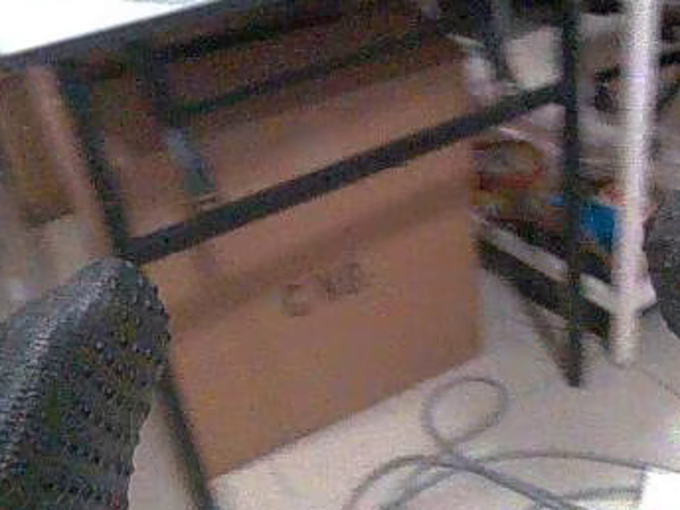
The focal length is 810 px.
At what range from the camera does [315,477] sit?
43.77 inches

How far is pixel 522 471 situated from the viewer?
107.4 cm

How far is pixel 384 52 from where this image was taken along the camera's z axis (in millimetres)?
907

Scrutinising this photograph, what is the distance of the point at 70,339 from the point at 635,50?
3.298ft

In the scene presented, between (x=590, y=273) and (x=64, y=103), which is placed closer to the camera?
(x=64, y=103)

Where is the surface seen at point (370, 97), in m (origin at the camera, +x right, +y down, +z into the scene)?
(0.038, -0.191, 0.970)

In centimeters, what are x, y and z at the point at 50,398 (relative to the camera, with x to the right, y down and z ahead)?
(-2.5, 1.3, 7.2)

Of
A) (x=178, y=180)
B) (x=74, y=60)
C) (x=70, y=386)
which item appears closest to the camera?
(x=70, y=386)

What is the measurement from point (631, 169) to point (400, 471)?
1.664ft

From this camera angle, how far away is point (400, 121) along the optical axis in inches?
39.39

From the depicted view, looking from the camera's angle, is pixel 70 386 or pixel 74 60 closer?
pixel 70 386

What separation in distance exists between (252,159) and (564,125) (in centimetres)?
39.0

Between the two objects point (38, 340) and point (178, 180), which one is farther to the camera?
point (178, 180)

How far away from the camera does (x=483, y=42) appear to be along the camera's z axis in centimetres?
93.7

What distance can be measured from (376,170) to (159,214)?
25.0 centimetres

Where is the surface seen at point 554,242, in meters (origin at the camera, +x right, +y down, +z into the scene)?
(0.345, -0.021, 1.290)

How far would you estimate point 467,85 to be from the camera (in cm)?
102.8

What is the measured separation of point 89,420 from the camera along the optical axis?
0.080 m

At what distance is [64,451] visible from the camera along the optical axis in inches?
2.87

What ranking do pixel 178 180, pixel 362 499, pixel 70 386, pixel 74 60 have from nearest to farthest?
1. pixel 70 386
2. pixel 74 60
3. pixel 178 180
4. pixel 362 499

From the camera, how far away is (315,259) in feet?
3.412

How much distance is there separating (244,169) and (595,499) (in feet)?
1.973

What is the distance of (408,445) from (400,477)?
0.185ft
